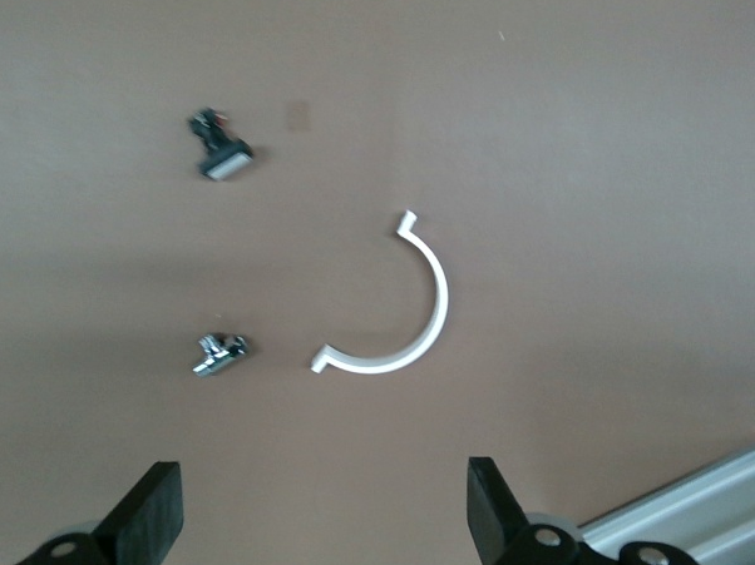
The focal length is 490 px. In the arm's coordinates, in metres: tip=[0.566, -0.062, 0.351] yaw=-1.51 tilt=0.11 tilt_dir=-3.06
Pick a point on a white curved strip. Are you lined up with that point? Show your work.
White curved strip: at (326, 356)
Spot straight below the gripper: (347, 281)
Gap right in the picture ≈ -0.023 m
Gap up in the picture ≈ -0.077 m
Picture right, in the arm's axes = (cos(yaw), sin(yaw)) = (cos(-1.51), sin(-1.51)) = (0.061, -0.998)
Picture up, in the arm's axes = (-sin(yaw), cos(yaw)) = (0.998, 0.061)
Move = gap right × picture right + gap up × picture up = -0.023 × (0.061, -0.998) + (-0.077) × (0.998, 0.061) = (-0.078, 0.018) m
Target = tip + move = (0.566, -0.062) + (-0.078, 0.018) = (0.488, -0.044) m
Distance to move = √((-0.078)² + 0.018²) = 0.080 m
Lined up (within 0.02 m)? 0.080 ≥ 0.02, so no
